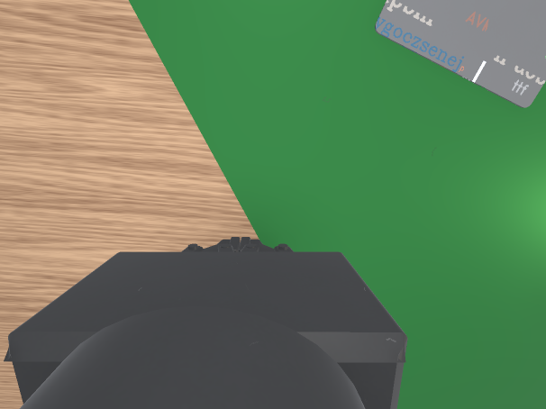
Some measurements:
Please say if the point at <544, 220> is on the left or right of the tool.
Right
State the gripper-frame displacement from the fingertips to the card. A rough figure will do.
11cm right, 10cm up, 0cm forward
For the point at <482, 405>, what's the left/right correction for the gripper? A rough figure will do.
16cm right
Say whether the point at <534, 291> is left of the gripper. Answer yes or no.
No
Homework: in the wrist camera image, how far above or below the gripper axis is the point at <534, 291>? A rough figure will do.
3cm down
